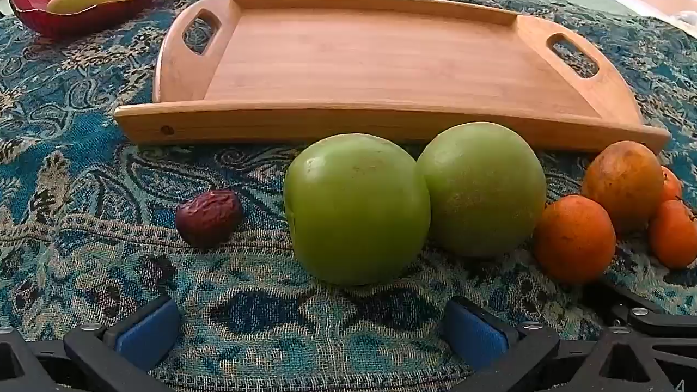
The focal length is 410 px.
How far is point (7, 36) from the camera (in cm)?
44.9
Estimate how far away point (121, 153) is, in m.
0.217
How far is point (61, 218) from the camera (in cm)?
17.7
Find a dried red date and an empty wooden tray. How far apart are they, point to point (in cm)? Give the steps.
Dried red date: at (208, 218), depth ≈ 16.3 cm
Empty wooden tray: at (370, 116), depth ≈ 21.4 cm
Gap in the image plane ≈ 9.1 cm
Depth gap = 21.4 − 16.3 = 5.1 cm
Total distance = √(gap in the image plane² + depth gap²) = √(9.1² + 5.1²) = 10.4 cm
